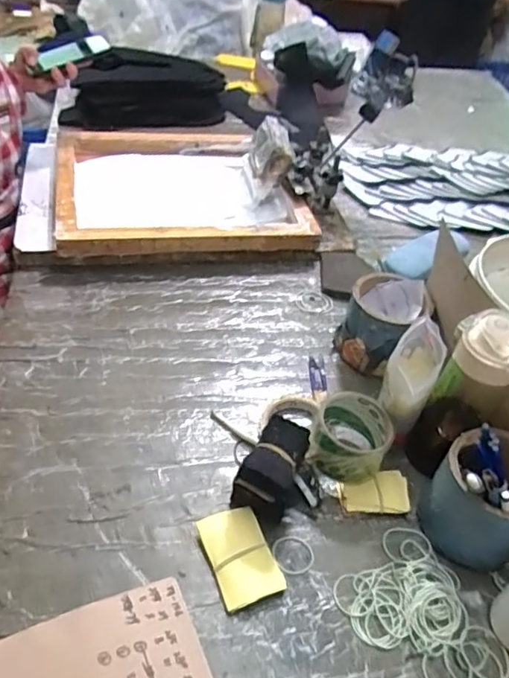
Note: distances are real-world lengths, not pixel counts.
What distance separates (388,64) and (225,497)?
731mm

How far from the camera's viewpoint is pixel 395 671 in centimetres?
51.4

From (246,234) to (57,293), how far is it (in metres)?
0.30

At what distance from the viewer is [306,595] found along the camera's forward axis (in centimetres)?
55.5

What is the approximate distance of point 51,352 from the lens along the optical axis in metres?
0.73

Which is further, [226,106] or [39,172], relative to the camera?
[226,106]

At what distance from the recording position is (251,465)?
1.828 ft

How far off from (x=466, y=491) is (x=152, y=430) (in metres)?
0.35

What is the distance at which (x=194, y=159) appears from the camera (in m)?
1.09

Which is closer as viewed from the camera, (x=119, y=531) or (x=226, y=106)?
(x=119, y=531)

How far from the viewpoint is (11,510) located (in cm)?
58.0

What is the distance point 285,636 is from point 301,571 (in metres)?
0.07

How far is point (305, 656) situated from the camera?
20.27 inches

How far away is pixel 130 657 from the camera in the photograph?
1.608 ft

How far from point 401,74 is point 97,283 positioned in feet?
1.96

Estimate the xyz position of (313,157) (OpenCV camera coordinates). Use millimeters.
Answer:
(111, -344, 1060)

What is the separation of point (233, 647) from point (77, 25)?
1588 millimetres

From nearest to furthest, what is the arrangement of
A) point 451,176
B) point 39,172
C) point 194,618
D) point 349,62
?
point 194,618 → point 39,172 → point 451,176 → point 349,62

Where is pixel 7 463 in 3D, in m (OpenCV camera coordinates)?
(-0.273, 0.137, 0.617)

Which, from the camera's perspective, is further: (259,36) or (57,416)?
(259,36)

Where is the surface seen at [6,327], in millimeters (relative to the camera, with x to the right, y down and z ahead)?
(-336, -16, 756)

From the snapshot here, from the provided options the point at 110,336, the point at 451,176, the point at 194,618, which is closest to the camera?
the point at 194,618

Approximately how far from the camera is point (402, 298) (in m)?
0.79
